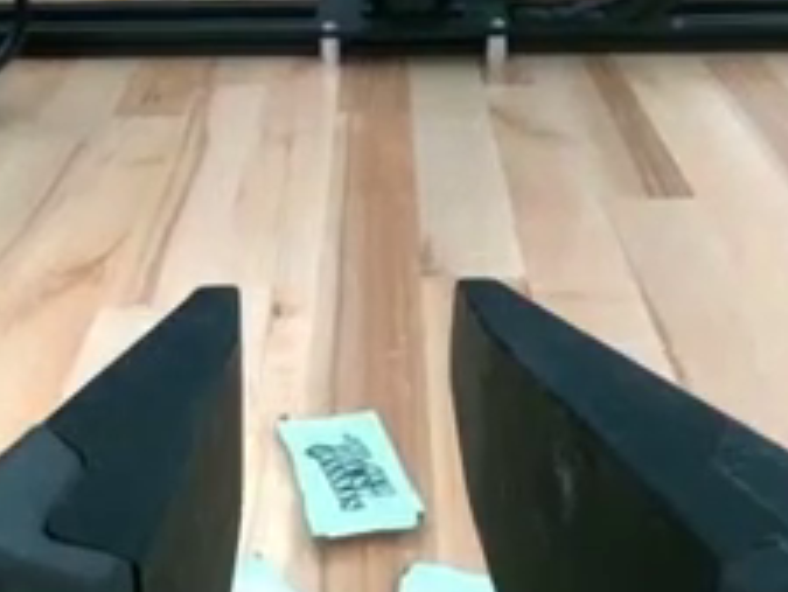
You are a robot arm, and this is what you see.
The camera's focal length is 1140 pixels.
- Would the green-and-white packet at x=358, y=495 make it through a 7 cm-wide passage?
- Yes.
